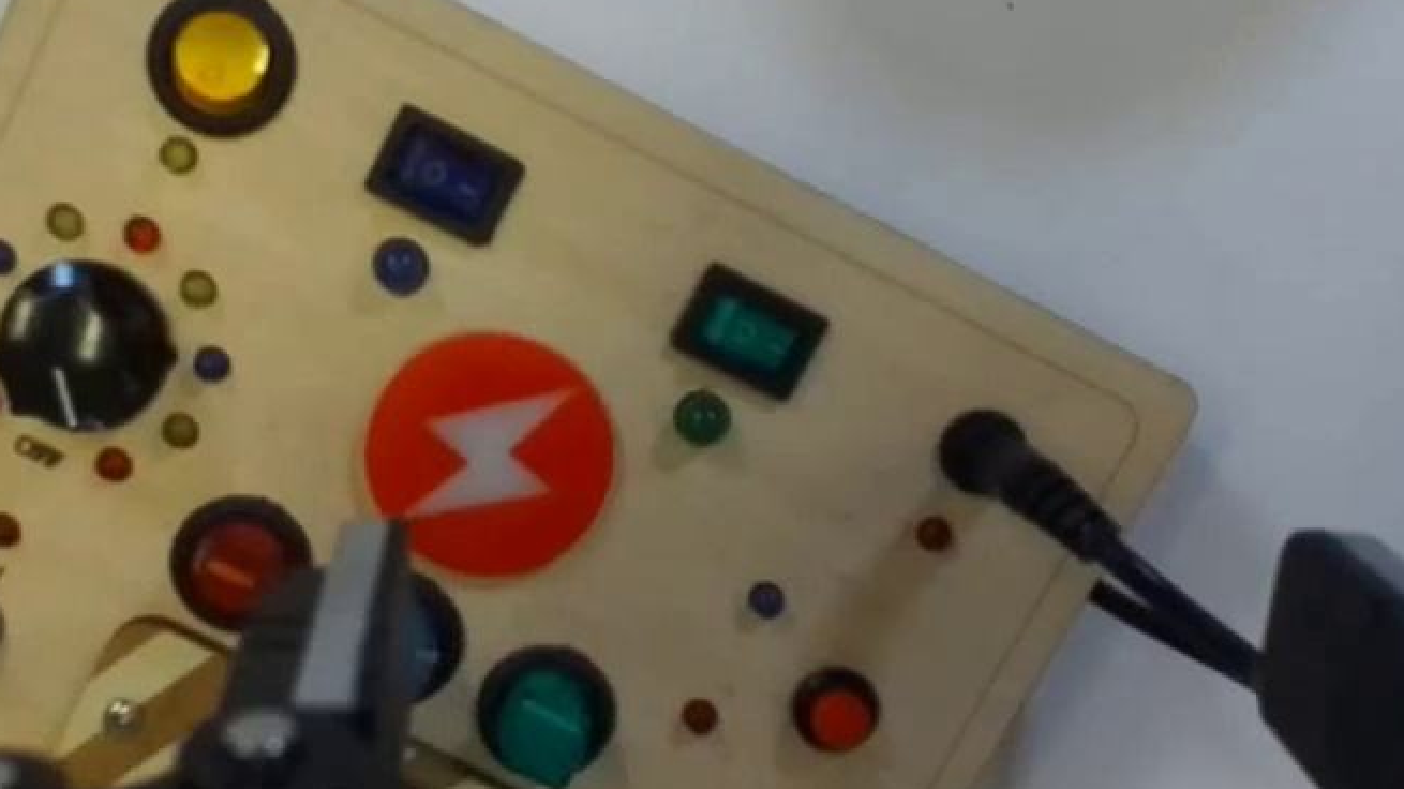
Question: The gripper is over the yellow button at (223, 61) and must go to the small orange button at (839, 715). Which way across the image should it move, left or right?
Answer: right

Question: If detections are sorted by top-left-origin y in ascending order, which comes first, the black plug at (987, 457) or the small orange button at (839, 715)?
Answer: the black plug

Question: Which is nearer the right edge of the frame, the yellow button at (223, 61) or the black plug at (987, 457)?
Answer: the black plug

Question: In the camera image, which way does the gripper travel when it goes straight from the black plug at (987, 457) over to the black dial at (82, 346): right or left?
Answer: left

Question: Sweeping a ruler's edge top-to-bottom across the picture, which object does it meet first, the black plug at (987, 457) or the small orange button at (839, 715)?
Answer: the black plug

